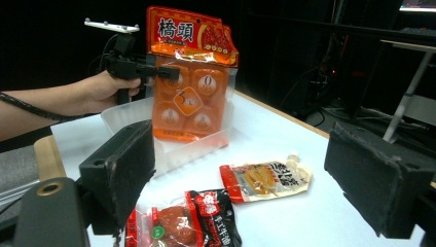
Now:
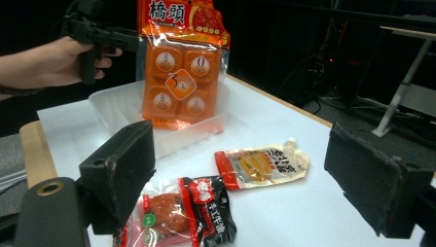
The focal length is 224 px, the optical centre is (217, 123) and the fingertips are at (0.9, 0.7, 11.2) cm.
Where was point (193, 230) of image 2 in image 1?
[200, 242]
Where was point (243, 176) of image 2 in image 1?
[247, 189]
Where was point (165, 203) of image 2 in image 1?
[172, 215]
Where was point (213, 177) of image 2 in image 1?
[218, 190]
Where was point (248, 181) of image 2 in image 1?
[252, 194]
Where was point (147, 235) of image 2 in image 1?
[156, 246]
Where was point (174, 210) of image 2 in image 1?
[181, 222]
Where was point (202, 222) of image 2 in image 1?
[208, 234]
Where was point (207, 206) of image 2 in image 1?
[213, 219]
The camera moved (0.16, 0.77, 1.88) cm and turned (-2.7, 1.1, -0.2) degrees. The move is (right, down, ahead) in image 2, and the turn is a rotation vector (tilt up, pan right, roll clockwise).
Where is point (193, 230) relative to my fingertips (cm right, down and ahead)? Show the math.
Same point in image 1: (200, 242)
Lens distortion: small
Without the rotation = (200, 242) rotated by (2.7, -1.1, 0.2) degrees = (196, 229)
Parallax in x = 196 − 193 = 3 px, too small to triangulate
Depth by eye ≈ 27.5 cm
Right of the camera = (x − centre x) × depth ÷ focal length = (193 − 217) × 27.5 ÷ 224 = -2.9 cm
Down from the camera = (y − centre y) × depth ÷ focal length = (230 − 123) × 27.5 ÷ 224 = 13.1 cm
Offset = (right, down, depth) − fingertips = (-2.9, 13.1, 27.5) − (0.9, 0.7, 11.2) = (-3.8, 12.4, 16.3) cm
Between the fingers? no
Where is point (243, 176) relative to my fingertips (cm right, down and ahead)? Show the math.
Same point in image 1: (247, 189)
Lens distortion: small
Without the rotation = (247, 189) rotated by (2.7, -1.1, 0.2) degrees = (242, 178)
Parallax in y = 178 − 176 = 2 px, too small to triangulate
Depth by eye ≈ 34.8 cm
Right of the camera = (x − centre x) × depth ÷ focal length = (243 − 217) × 34.8 ÷ 224 = 4.0 cm
Down from the camera = (y − centre y) × depth ÷ focal length = (176 − 123) × 34.8 ÷ 224 = 8.2 cm
Offset = (right, down, depth) − fingertips = (4.0, 8.2, 34.8) − (0.9, 0.7, 11.2) = (3.1, 7.5, 23.6) cm
Between the fingers? no
